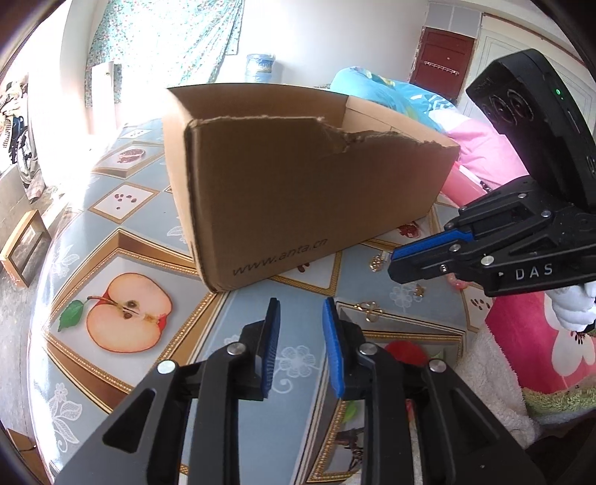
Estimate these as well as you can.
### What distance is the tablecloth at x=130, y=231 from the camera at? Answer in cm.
Looks like 15.2 cm.

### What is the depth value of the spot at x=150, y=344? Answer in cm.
10.0 cm, roughly.

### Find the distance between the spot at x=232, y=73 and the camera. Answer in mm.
Estimated at 1378 mm.

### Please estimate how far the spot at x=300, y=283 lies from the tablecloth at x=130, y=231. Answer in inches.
5.7 in

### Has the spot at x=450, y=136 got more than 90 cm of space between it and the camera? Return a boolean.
false

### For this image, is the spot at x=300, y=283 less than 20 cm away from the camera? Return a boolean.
true

